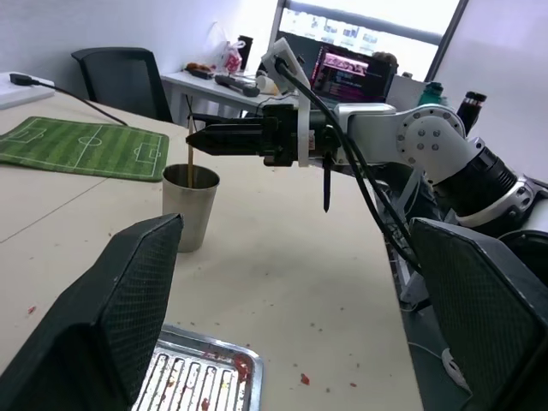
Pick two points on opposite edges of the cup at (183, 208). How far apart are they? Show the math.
Physical size ~ 5.2 cm
Endpoints: (163, 208), (211, 208)
Size in pixels = 211 - 163 = 48 px
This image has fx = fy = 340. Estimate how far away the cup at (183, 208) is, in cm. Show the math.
Distance = focal length * physical size / size in pixels = 340 * 5.2 / 48 = 36.8 cm
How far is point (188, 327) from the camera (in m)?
0.28
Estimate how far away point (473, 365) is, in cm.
7.0
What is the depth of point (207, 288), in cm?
33.0
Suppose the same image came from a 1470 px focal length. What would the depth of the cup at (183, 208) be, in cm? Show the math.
Distance = focal length * physical size / size in pixels = 1470 * 5.2 / 48 = 159.2 cm
